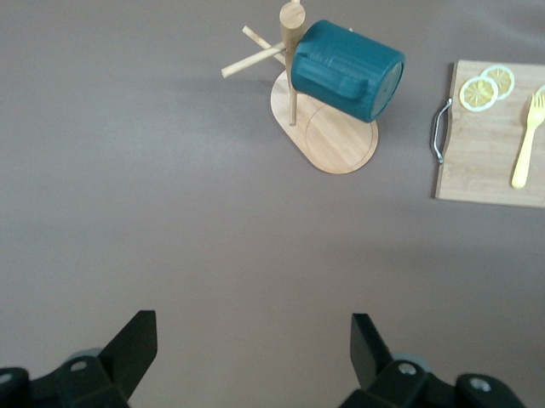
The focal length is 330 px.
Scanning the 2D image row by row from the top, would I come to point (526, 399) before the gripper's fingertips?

No.

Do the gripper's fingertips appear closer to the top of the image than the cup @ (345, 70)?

No.

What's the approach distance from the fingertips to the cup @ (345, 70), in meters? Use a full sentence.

The forward offset of the cup @ (345, 70) from the gripper's fingertips along the gripper's axis is 0.172 meters.

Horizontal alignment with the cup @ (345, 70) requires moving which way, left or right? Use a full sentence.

The cup @ (345, 70) is positioned to the gripper's right.

